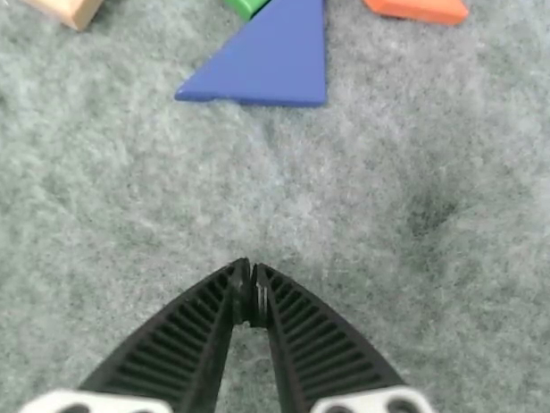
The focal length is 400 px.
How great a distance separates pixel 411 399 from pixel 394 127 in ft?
0.32

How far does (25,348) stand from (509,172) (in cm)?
17.6

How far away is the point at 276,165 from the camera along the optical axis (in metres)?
0.14

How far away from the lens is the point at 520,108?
0.507 ft

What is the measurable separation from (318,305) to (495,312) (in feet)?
0.27

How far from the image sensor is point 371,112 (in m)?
0.14

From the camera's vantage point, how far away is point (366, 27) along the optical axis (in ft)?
0.48

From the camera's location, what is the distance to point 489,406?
14.5 centimetres

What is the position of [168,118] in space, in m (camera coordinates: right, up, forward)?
(-0.035, 0.029, 0.132)

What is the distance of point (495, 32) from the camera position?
0.507ft

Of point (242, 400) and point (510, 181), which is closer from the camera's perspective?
point (242, 400)

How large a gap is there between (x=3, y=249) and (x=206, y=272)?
0.06m

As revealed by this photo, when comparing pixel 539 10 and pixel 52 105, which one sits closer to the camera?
pixel 52 105

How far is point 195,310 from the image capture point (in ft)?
0.34

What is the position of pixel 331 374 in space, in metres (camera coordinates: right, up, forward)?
(0.012, -0.035, 0.083)

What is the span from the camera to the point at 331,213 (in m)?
0.14
